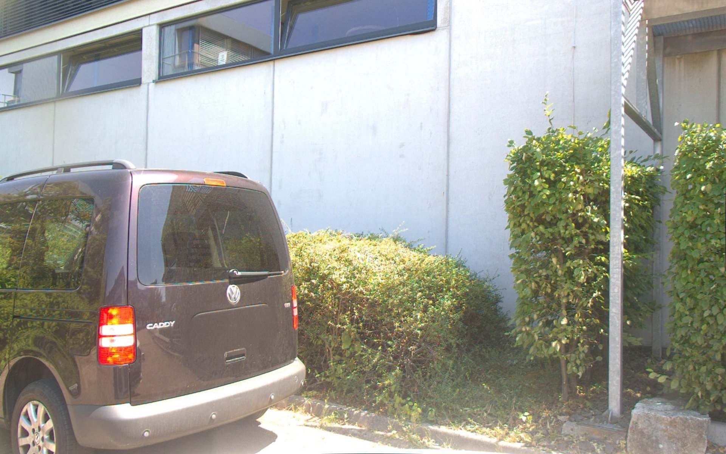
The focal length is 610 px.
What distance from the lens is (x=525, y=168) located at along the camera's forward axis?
4628 millimetres

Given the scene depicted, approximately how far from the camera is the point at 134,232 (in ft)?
10.9

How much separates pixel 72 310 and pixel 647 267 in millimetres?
4360

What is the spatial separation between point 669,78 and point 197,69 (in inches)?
278

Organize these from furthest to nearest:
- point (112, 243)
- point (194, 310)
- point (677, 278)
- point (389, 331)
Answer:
point (389, 331)
point (677, 278)
point (194, 310)
point (112, 243)

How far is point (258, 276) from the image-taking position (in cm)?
398

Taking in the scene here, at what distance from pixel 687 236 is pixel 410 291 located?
2047 millimetres

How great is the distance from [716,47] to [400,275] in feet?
12.5

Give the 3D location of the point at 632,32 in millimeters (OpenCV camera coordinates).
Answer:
(1883, -1300, 4371)

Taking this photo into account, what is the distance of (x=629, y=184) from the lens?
445 cm

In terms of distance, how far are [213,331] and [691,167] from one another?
3.17 metres

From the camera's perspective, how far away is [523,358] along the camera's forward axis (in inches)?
220

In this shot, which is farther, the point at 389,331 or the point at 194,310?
the point at 389,331

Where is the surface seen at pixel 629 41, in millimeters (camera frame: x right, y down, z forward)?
(1829, -1222, 4298)

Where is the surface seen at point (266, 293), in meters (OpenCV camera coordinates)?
(-0.65, 0.43, 3.88)

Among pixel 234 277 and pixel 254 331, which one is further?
pixel 254 331

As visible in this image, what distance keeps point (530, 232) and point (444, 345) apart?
1222 mm

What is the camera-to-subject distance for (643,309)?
5337 mm

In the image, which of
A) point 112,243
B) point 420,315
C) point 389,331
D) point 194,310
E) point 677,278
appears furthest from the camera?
point 389,331

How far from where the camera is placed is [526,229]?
457 cm

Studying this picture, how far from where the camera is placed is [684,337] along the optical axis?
13.1 ft

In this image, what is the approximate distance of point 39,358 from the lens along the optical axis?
3.80 meters

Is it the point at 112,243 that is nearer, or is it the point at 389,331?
the point at 112,243
